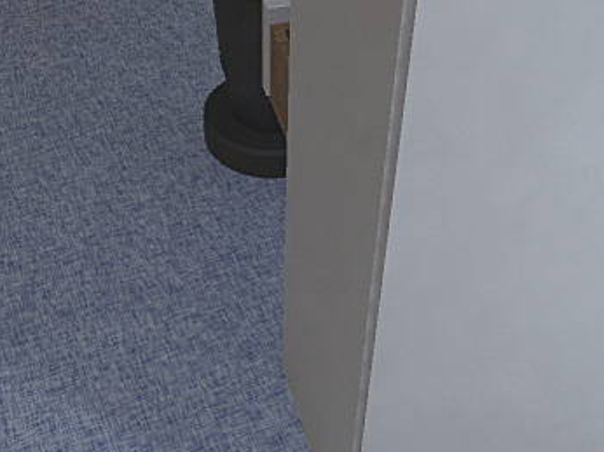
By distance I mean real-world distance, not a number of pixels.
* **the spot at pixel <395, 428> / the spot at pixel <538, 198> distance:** 7.3 in
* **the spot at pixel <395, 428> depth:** 24.2 in
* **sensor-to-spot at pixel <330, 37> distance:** 20.1 in
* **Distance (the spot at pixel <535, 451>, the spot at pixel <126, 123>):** 20.7 in
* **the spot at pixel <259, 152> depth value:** 37.1 in
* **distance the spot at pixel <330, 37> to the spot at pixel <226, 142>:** 17.7 in
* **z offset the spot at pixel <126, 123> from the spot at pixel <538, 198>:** 20.3 in
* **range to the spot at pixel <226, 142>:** 37.4 in
